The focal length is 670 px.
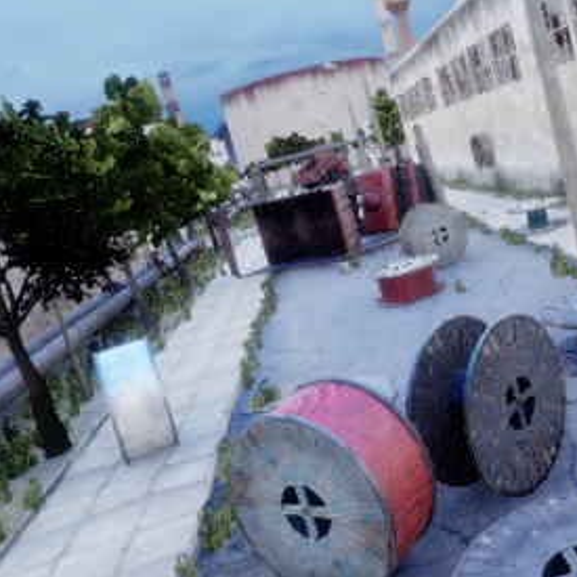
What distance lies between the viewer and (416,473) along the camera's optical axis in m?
6.91

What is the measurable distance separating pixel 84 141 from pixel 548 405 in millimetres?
10279

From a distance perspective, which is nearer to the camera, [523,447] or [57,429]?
[523,447]

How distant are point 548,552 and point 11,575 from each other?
315 inches

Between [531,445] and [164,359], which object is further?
[164,359]

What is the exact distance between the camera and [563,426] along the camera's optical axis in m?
8.28

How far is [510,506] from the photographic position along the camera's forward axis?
25.4 ft

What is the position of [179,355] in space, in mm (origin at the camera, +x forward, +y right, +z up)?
(20621, -2850, -1780)

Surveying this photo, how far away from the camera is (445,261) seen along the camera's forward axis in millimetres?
20963

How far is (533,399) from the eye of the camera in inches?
313

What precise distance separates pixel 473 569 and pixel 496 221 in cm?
2269

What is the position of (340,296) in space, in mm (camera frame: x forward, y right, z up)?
(21584, 1813, -191)

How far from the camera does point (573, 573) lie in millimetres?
5118

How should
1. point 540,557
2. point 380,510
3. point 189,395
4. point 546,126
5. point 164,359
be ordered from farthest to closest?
point 546,126 > point 164,359 > point 189,395 > point 380,510 > point 540,557

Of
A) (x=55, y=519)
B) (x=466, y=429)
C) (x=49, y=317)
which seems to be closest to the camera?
(x=466, y=429)

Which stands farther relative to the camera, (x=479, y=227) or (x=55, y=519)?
(x=479, y=227)

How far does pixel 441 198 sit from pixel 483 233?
229 inches

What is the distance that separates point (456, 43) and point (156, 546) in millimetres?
32229

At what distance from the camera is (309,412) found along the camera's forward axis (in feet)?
22.8

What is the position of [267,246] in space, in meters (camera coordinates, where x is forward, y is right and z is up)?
(32.21, -0.71, 2.09)

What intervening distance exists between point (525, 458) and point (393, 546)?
7.19 ft

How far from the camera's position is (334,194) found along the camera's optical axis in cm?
2620

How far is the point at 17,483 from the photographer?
14441mm
